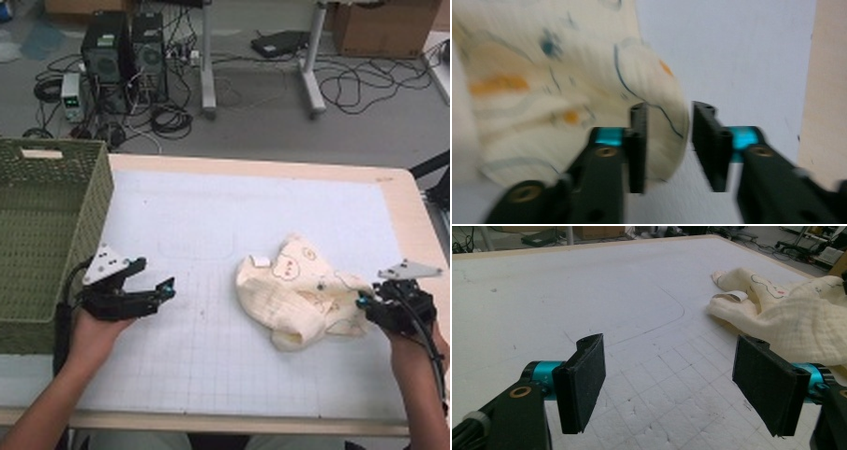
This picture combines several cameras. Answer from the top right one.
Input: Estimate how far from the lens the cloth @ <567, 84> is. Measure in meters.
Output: 0.13 m
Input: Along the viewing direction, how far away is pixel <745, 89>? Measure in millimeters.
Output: 170 mm
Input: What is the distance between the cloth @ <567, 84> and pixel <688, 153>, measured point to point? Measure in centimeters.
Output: 9 cm
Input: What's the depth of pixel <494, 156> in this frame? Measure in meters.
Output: 0.10 m
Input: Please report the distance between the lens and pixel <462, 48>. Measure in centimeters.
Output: 13 cm
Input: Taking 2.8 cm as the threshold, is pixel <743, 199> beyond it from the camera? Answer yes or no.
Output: yes
